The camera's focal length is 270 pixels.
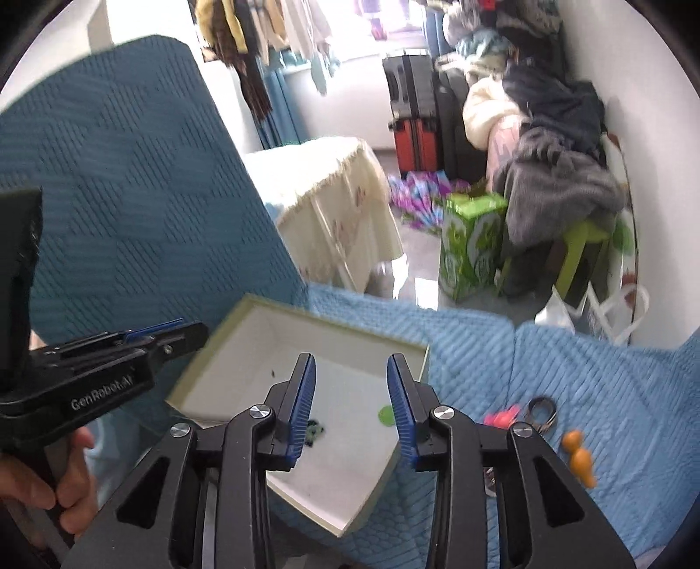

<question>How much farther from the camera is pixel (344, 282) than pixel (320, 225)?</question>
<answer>0.118 metres</answer>
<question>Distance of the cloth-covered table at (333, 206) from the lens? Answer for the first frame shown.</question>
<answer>0.601 metres</answer>
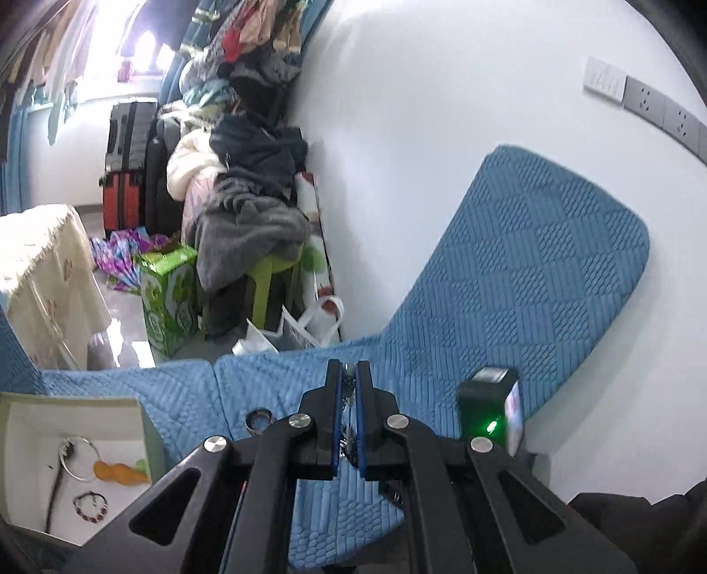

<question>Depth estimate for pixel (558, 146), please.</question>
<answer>0.317 metres</answer>
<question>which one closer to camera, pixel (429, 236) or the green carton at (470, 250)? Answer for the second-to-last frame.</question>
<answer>the green carton at (470, 250)</answer>
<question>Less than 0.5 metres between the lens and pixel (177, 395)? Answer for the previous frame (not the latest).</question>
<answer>yes</answer>
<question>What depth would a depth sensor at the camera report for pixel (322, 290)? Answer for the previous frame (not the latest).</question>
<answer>0.476 metres</answer>
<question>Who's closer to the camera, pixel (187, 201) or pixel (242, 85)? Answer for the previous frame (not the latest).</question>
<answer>pixel (187, 201)</answer>
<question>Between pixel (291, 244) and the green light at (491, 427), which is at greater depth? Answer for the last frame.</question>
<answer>pixel (291, 244)</answer>
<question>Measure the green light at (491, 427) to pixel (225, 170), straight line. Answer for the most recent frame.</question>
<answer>1.026 metres</answer>
